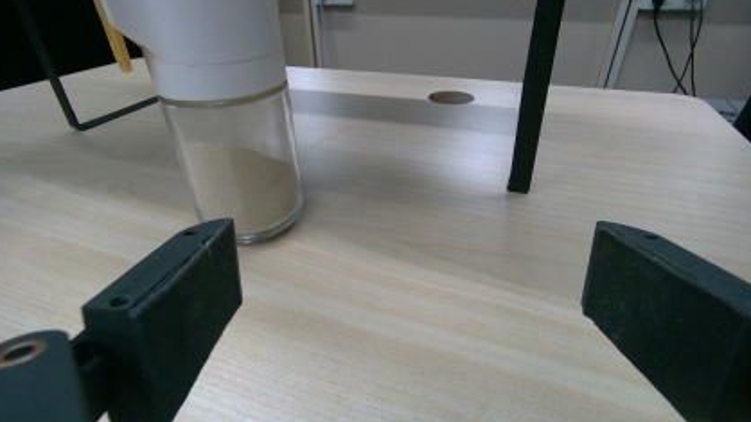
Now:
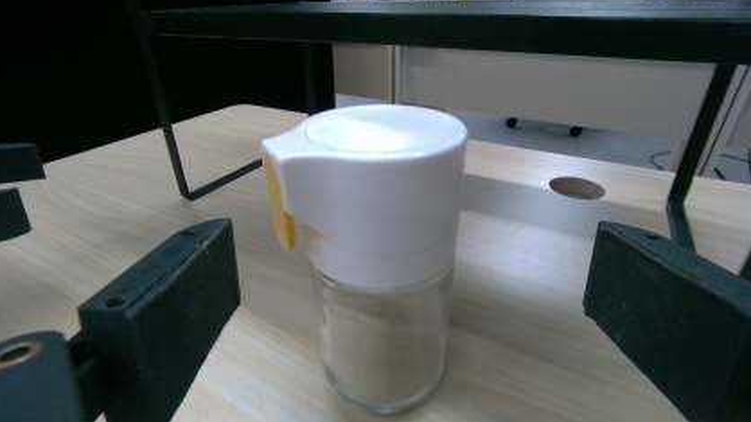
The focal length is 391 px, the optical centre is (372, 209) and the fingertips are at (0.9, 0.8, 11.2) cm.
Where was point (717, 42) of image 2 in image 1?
out of view
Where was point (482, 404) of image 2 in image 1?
[339, 233]
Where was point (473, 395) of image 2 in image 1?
[331, 228]
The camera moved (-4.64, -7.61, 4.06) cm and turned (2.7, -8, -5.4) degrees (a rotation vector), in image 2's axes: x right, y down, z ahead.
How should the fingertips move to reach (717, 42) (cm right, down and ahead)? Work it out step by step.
Same point in image 1: out of view, so can't triangulate
Estimated depth ≈ 12.4 cm
Right of the camera = (x - centre x) * depth / focal length = (717 - 372) * 12.4 / 391 = 10.9 cm
Down from the camera = (y - centre y) * depth / focal length = (42 - 209) * 12.4 / 391 = -5.3 cm
From the fingertips = (right, down, depth) - fingertips = (10.9, -5.3, 12.4) - (0.9, 0.8, 11.2) = (10.0, -6.1, 1.2) cm
Would closing now pinch that exact spot? no
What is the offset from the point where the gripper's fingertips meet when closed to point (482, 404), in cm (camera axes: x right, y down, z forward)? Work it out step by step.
Same point in image 1: (339, 233)
Lens distortion: small
With the camera's turn undone = (339, 233) rotated by (-2.7, 8, 5.4) degrees = (391, 251)
Disparity in y = 251 - 404 = -153 px
Pixels from centre = 251 - 209 = 42 px
Depth = (focal length * move down - pixels from centre * move ahead) / disparity = (391 * (-7.61) - 42 * 4.06) / (-153) = (-2975.51 - 170.52) / (-153) = -3146.03 / (-153) = 20.6 cm
Right of the camera = (x - centre x) * depth / focal length = (482 - 372) * 20.6 / 391 = 5.8 cm
Down from the camera = (y - centre y) * depth / focal length = (404 - 209) * 20.6 / 391 = 10.3 cm
From the fingertips = (right, down, depth) - fingertips = (5.8, 10.3, 20.6) - (0.9, 0.8, 11.2) = (4.9, 9.5, 9.4) cm
Would closing now pinch that exact spot? no
